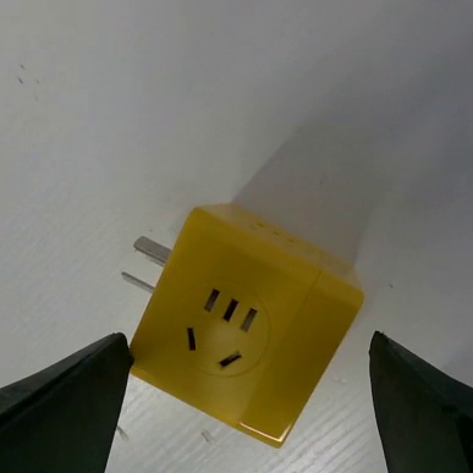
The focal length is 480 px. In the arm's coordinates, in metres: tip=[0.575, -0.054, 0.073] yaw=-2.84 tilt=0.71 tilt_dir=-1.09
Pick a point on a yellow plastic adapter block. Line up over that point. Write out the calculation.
Yellow plastic adapter block: at (252, 308)
Where the gripper would land: (247, 346)
Gap right in the image ≈ 0.002 m
Gap up in the image ≈ 0.014 m
Image right, in the arm's axes = (cos(yaw), sin(yaw)) = (cos(-2.84), sin(-2.84)) = (-0.955, -0.297)
Image up, in the arm's axes = (-sin(yaw), cos(yaw)) = (0.297, -0.955)
Move = gap right × image right + gap up × image up = 0.002 × (-0.955, -0.297) + 0.014 × (0.297, -0.955) = (0.002, -0.014) m
Goal = tip + move = (0.575, -0.054) + (0.002, -0.014) = (0.577, -0.068) m
Length of the move = √(0.002² + (-0.014)²) = 0.014 m
Lined up already (within 0.02 m)? 0.014 < 0.02, so yes
